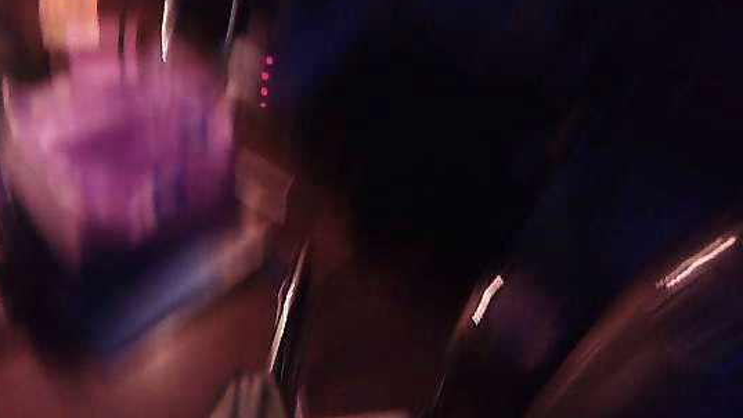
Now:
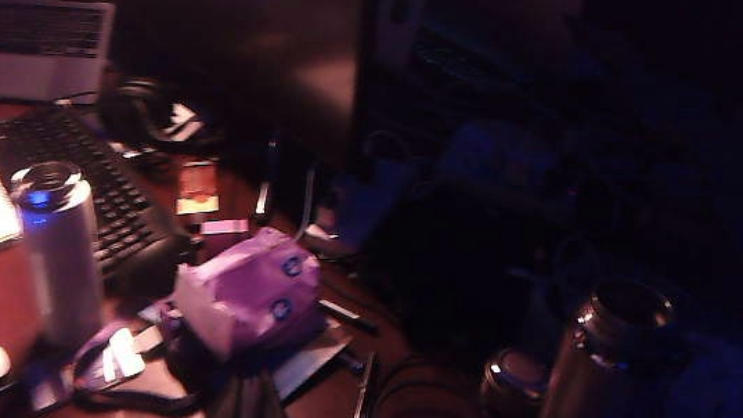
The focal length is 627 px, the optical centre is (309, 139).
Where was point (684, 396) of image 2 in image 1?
out of view
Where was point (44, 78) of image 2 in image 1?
out of view
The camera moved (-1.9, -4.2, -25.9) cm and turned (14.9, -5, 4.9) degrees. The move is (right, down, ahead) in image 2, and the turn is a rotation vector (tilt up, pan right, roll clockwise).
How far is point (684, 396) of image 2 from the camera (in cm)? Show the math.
In image 1: out of view, so can't triangulate
Depth ≈ 54.8 cm
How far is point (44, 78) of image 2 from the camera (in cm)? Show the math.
In image 1: out of view, so can't triangulate
Depth ≈ 117.3 cm
